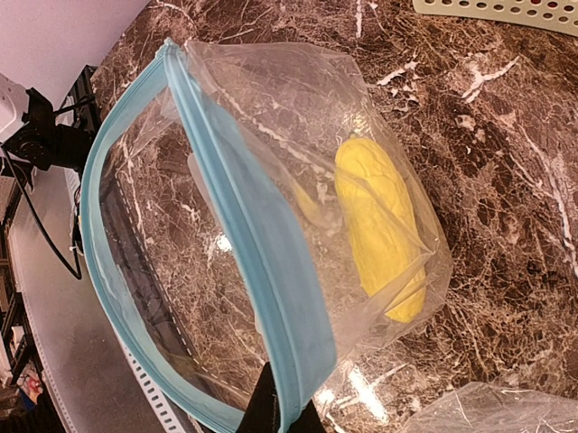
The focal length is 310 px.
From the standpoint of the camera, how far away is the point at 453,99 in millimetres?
205

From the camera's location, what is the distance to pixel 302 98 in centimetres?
25.7

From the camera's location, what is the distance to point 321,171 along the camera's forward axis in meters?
0.24

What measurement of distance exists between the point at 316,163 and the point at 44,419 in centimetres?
90.8

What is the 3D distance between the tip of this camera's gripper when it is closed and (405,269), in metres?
0.11

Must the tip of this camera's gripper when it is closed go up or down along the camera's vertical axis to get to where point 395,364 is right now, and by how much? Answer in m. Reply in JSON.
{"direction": "down", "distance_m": 0.063}

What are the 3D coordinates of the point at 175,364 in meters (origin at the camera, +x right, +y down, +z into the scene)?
(-0.118, 0.166, 0.307)

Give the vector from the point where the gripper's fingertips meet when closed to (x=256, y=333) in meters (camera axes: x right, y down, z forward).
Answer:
(-0.022, 0.053, 0.172)

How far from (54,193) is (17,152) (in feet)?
0.67

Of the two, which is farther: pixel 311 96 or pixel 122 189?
pixel 122 189

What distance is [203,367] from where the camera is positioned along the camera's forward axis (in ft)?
0.95

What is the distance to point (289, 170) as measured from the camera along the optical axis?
244mm

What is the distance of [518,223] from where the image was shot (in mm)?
179

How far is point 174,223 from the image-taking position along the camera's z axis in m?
0.32

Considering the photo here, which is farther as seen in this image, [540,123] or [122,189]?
[122,189]

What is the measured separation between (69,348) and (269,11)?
0.60 meters

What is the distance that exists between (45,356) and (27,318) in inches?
4.89

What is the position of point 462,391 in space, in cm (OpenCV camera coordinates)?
(14.1, 13.4, 18.4)

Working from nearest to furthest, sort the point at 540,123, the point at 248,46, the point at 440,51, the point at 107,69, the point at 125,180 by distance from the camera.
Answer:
the point at 540,123 < the point at 440,51 < the point at 248,46 < the point at 125,180 < the point at 107,69

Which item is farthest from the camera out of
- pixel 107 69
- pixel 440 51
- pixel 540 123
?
pixel 107 69

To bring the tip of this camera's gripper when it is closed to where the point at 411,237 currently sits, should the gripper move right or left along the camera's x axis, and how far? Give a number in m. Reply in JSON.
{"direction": "right", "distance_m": 0.079}

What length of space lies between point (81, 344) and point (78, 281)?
0.344ft

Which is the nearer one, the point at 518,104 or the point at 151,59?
the point at 518,104

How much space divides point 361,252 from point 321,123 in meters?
0.12

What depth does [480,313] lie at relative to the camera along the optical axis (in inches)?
7.37

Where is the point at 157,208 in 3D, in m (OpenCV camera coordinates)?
(-0.140, -0.009, 0.334)

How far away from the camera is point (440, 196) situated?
20.8cm
